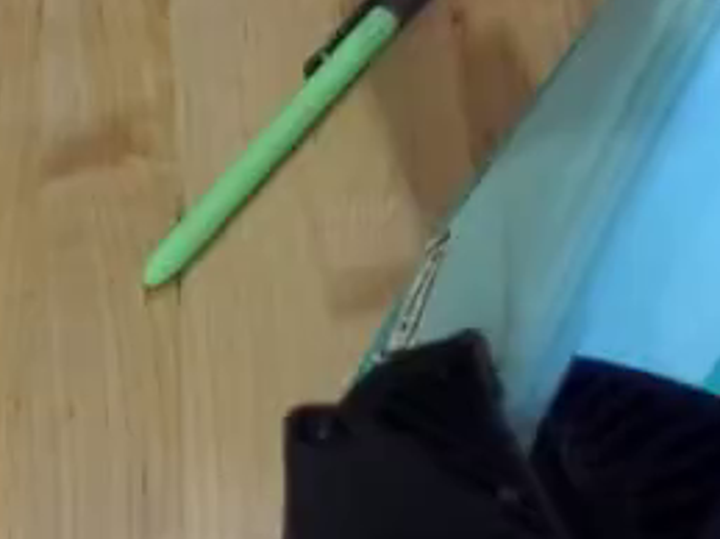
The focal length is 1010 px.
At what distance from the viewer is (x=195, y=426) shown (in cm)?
28.5

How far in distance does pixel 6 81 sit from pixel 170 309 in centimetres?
10.9

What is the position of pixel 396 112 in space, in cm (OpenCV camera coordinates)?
(1.1, -4.9, 31.8)

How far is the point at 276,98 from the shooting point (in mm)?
325

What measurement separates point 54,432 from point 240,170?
96 millimetres

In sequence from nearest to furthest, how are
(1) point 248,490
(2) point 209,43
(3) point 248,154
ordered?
1. (1) point 248,490
2. (3) point 248,154
3. (2) point 209,43

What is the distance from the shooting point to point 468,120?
1.029 ft

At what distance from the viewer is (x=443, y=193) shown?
305mm

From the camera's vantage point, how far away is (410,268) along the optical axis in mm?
297

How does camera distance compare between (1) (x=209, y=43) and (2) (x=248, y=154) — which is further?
(1) (x=209, y=43)

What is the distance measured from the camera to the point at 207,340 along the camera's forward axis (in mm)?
295

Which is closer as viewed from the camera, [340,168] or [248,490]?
[248,490]

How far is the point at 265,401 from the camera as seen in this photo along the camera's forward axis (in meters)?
0.285

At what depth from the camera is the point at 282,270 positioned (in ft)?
0.987

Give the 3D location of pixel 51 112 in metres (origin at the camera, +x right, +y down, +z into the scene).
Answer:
(-0.104, -0.053, 0.335)

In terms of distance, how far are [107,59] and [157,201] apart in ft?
0.196

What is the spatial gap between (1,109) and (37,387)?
0.103m

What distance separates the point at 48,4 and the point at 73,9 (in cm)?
1.0

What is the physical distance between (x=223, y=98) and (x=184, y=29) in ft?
0.107

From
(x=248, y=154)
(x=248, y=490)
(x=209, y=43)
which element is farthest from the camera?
(x=209, y=43)

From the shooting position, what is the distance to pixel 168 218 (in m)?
0.313

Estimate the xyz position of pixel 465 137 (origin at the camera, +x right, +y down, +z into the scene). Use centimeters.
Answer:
(3.1, -4.0, 31.2)
